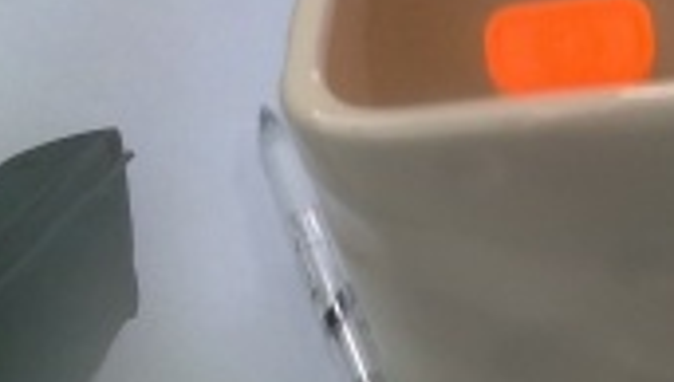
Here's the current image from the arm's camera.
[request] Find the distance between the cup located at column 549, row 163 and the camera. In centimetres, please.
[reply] Approximately 12.1 centimetres
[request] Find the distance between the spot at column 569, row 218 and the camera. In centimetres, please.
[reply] Approximately 12.8 centimetres
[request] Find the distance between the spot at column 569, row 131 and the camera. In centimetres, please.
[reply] Approximately 11.6 centimetres
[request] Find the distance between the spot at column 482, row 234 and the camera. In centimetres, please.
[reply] Approximately 13.4 centimetres
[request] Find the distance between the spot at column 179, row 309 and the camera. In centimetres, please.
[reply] Approximately 25.1 centimetres
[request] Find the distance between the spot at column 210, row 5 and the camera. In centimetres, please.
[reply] Approximately 34.8 centimetres
